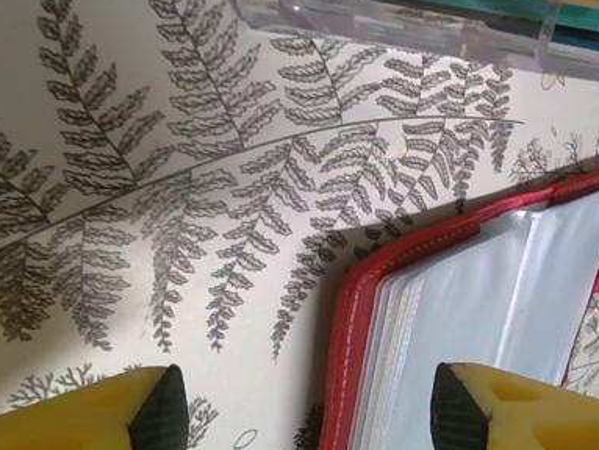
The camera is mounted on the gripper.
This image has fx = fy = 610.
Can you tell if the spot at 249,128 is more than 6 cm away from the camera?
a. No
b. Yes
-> b
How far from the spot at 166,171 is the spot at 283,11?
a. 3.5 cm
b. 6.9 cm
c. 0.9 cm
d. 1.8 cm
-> a
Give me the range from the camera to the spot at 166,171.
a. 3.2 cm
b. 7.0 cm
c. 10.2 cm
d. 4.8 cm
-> c
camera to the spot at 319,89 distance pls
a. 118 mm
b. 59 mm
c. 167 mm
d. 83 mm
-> a
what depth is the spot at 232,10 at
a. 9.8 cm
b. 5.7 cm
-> a
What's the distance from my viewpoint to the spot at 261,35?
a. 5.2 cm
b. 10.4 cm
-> b
